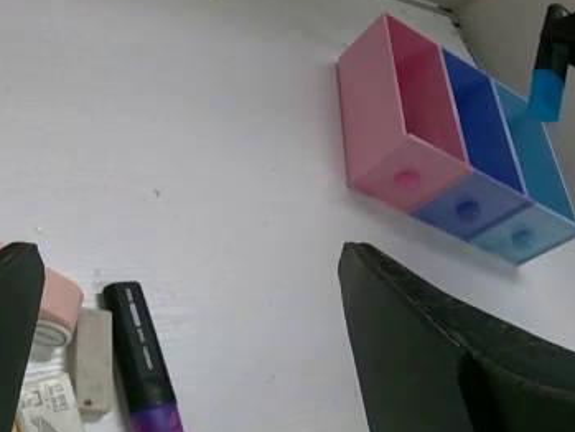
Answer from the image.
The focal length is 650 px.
How much farther off is pixel (137, 58) than pixel (114, 272)? Answer: 10.5 cm
How far away from the viewer does pixel (358, 88) sit? Answer: 60.1 cm
Work out how far pixel (519, 106) is from the camera's viewpoint. Answer: 71.5 cm
